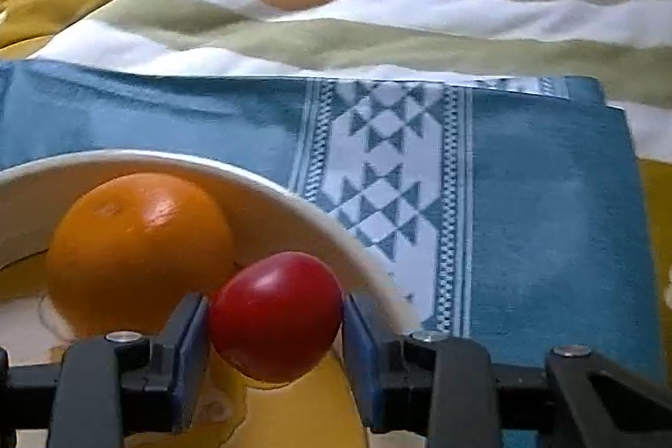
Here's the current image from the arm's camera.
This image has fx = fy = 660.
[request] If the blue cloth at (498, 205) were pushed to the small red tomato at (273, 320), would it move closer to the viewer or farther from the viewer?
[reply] closer
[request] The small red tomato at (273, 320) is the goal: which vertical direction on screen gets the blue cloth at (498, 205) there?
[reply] down
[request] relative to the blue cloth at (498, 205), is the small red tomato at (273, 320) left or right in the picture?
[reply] left
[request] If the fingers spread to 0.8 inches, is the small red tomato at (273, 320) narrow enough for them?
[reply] No.
